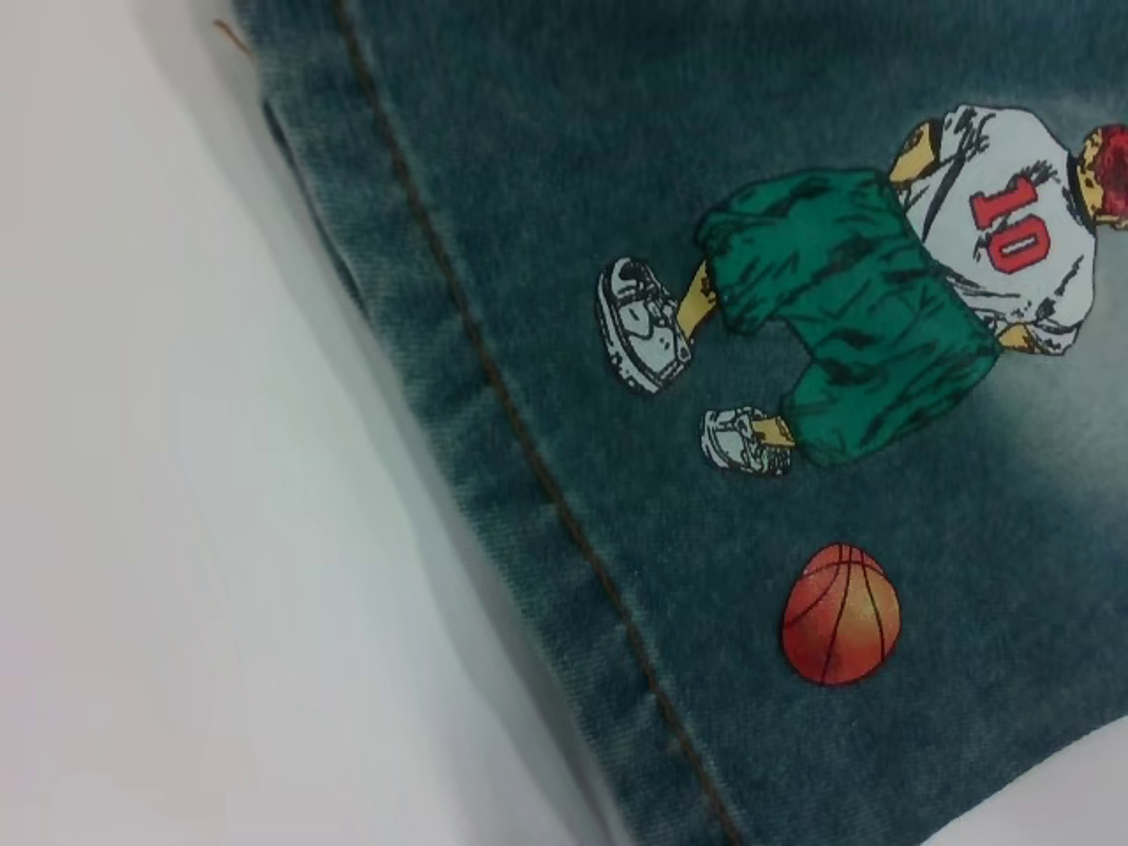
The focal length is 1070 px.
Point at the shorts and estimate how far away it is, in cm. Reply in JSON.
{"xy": [816, 251], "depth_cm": 21.7}
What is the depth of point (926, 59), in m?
0.23
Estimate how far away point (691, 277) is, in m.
0.21
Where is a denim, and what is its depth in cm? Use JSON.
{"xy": [483, 148], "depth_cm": 18.8}
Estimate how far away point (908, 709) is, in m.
0.21
